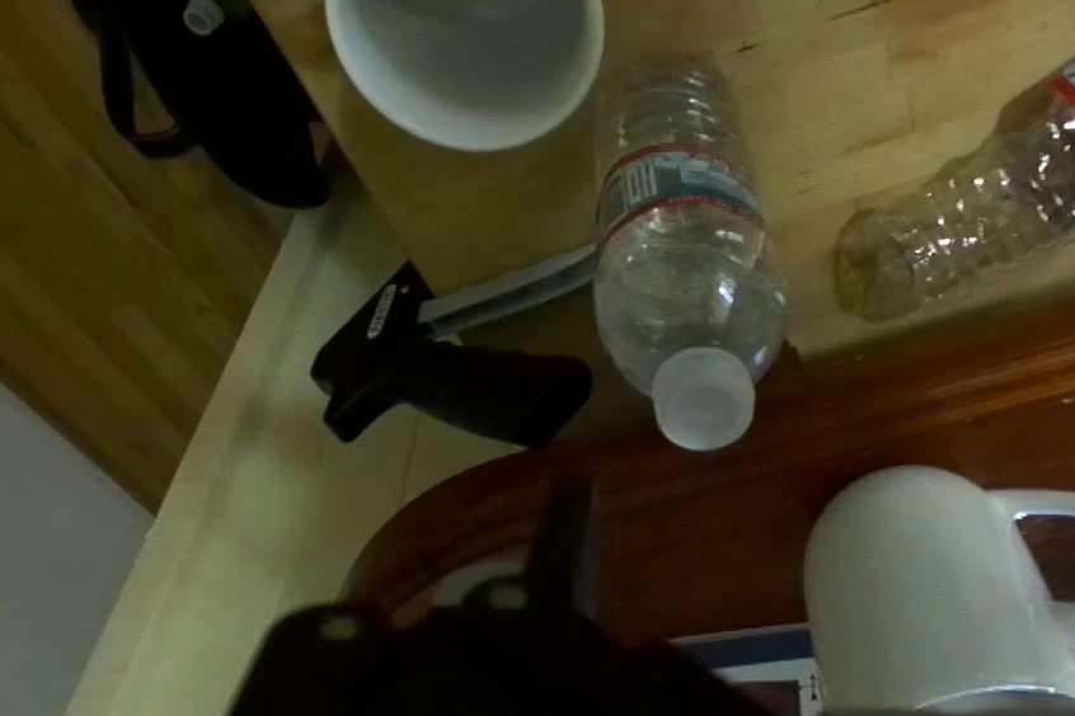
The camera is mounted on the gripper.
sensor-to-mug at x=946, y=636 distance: 27 cm.
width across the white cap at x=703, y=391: 3 cm.
